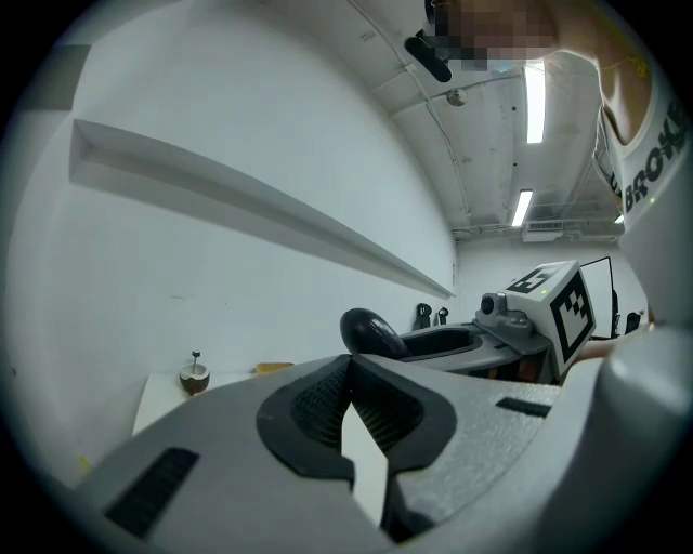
Tell me if the point at 409,157 is nearer to the camera than 70 centimetres.
=> Nope
Now determine: the point at 301,260 or the point at 239,322, which is farther from the camera? Answer in a sentence.
=> Comparing the point at 301,260 with the point at 239,322, the object at greater depth is the point at 301,260.
How far is it from the point at 231,149 over to the point at 409,157? Answer in a sentence.
=> Going straight from the point at 231,149 to the point at 409,157 covers 218 centimetres.
Depth reading at the point at 299,229? Tell me briefly.
=> The camera depth at the point at 299,229 is 80 centimetres.
Along the viewing direction, how far away is the point at 231,149? Answer in a sentence.
=> The camera sees the point at 231,149 at a depth of 41 centimetres.
